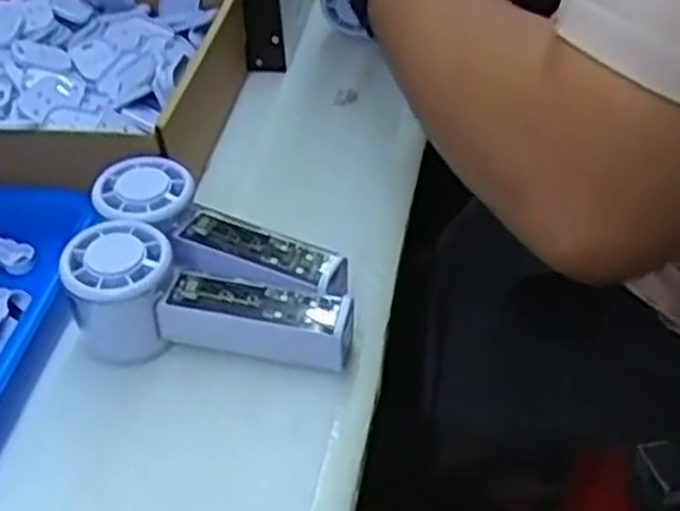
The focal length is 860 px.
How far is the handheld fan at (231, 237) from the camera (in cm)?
49.3
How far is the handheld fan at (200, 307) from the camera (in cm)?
45.7
